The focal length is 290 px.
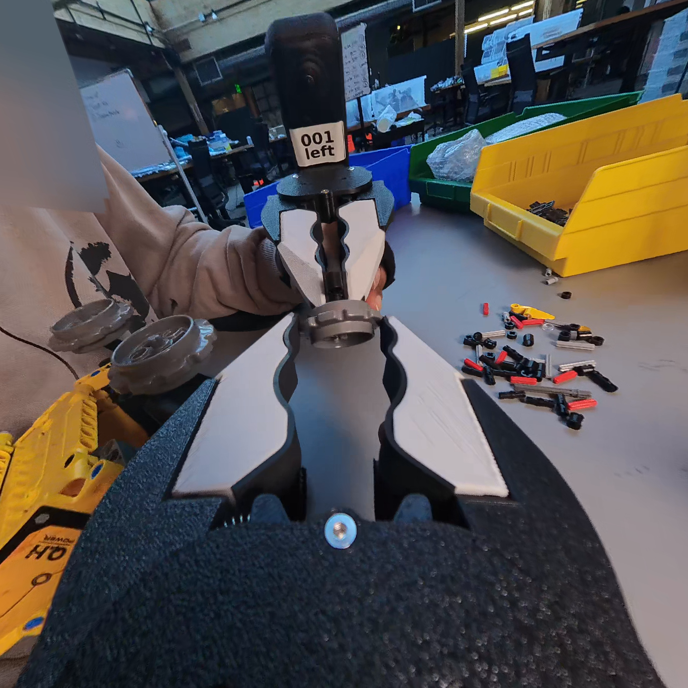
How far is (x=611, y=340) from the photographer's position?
8.74 inches

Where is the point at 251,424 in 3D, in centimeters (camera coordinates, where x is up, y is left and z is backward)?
(-2.1, 2.5, -7.7)

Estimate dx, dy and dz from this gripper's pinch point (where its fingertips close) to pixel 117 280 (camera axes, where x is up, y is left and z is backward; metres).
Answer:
(0.049, 0.226, -0.136)

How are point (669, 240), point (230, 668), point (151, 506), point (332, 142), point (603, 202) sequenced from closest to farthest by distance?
point (230, 668), point (151, 506), point (332, 142), point (603, 202), point (669, 240)

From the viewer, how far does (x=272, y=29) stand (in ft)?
0.533

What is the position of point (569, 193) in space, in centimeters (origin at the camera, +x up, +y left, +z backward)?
(21.9, -32.8, -42.0)

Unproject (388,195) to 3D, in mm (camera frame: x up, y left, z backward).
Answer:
(103, -31, -200)

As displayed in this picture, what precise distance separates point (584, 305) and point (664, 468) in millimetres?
154

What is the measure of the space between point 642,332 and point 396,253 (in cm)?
29.2

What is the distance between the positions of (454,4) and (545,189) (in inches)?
289.57

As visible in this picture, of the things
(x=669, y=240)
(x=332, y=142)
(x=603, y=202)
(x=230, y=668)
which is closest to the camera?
(x=230, y=668)

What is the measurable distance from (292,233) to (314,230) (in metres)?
0.015

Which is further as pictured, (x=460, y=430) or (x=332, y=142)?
(x=332, y=142)

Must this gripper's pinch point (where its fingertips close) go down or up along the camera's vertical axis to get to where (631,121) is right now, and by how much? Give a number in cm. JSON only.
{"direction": "up", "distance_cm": 27.4}

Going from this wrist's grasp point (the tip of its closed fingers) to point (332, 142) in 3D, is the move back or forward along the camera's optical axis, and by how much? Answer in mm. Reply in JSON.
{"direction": "forward", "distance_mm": 64}

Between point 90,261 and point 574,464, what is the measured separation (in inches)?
15.96

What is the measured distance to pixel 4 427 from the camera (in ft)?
0.628

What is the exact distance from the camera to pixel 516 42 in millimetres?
2410

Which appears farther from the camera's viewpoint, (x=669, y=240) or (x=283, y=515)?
(x=669, y=240)

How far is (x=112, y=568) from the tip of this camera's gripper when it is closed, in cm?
12.2

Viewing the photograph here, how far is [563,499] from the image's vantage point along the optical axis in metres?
0.060

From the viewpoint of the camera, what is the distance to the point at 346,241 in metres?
0.165

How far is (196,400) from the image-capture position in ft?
0.277

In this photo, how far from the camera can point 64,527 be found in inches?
3.47

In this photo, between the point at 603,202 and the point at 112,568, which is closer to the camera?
the point at 112,568

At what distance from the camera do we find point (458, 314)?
0.289 metres
